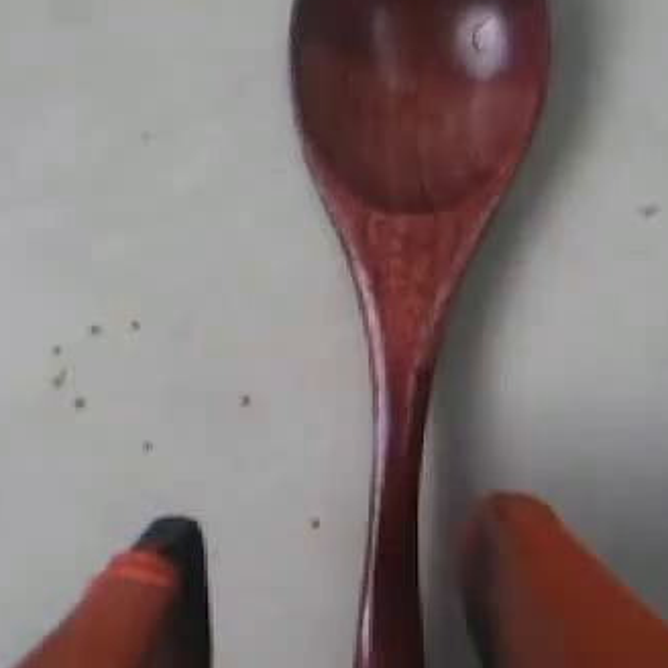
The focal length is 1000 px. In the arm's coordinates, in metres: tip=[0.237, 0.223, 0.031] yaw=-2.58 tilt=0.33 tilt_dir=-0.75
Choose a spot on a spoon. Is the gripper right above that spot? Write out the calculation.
Spoon: at (420, 13)
Where the gripper would land: (357, 537)
Error right in the image ≈ 0.008 m
Error up in the image ≈ 0.078 m
Image right, in the arm's axes = (cos(yaw), sin(yaw)) = (cos(-2.58), sin(-2.58)) = (-0.846, -0.533)
Image up, in the arm's axes = (-sin(yaw), cos(yaw)) = (0.533, -0.846)
Move = error right × image right + error up × image up = 0.008 × (-0.846, -0.533) + 0.078 × (0.533, -0.846) = (0.035, -0.070) m
Target = tip + move = (0.237, 0.223) + (0.035, -0.070) = (0.272, 0.153) m
Distance to move = √(0.035² + (-0.070)²) = 0.078 m
Lined up (within 0.02 m)? 0.078 ≥ 0.02, so no
